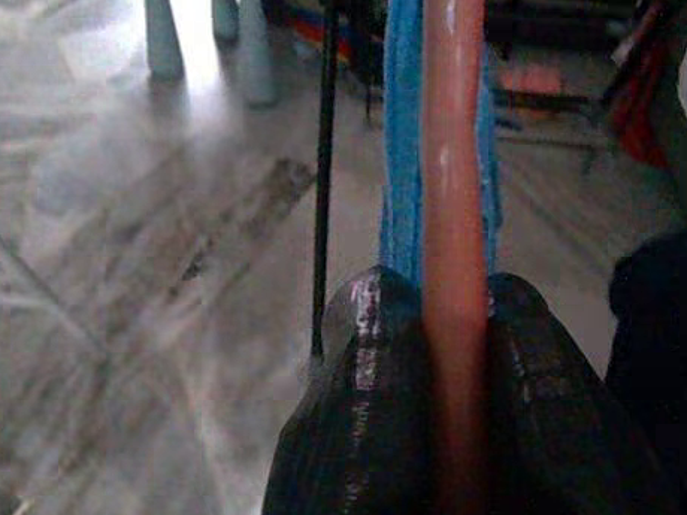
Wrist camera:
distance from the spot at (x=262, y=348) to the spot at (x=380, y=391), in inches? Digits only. 35.1
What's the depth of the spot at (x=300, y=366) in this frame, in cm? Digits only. 91.3
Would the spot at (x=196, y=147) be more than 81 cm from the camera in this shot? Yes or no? yes
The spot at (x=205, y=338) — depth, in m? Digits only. 0.949
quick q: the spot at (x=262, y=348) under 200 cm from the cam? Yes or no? yes
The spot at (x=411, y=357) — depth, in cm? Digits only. 6.8
